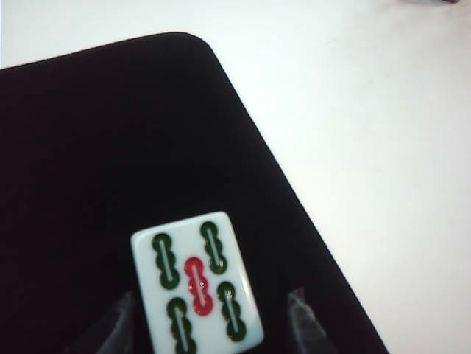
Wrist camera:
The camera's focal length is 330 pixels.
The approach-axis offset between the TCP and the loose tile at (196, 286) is 0.010 meters.
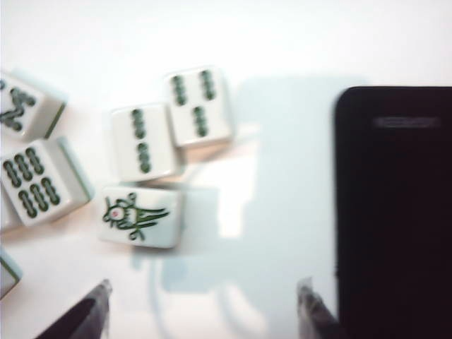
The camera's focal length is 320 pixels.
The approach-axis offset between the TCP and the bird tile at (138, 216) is 0.081 meters.
